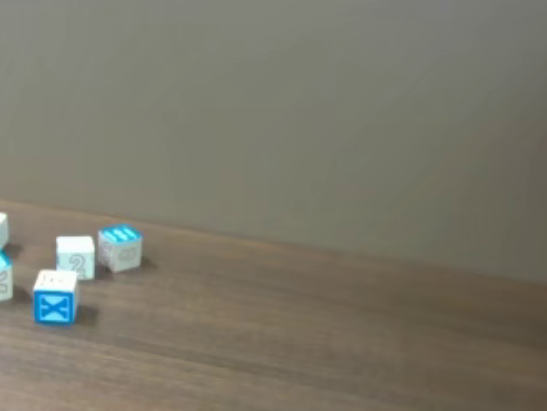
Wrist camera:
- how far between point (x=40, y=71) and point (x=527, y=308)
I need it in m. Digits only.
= 0.535
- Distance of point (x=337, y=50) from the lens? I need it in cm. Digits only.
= 57.5
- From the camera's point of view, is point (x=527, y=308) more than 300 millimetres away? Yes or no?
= Yes
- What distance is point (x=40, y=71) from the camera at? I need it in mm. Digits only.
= 592
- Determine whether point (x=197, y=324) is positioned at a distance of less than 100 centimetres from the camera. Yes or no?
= Yes
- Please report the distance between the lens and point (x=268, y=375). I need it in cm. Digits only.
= 41.8
